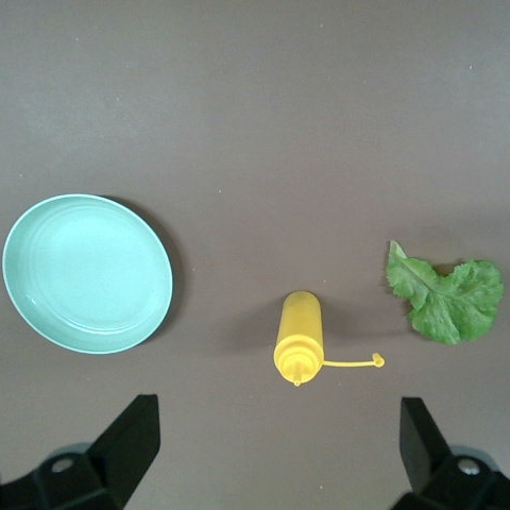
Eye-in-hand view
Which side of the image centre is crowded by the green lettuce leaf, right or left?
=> Right
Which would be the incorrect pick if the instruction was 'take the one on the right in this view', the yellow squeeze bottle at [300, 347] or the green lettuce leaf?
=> The yellow squeeze bottle
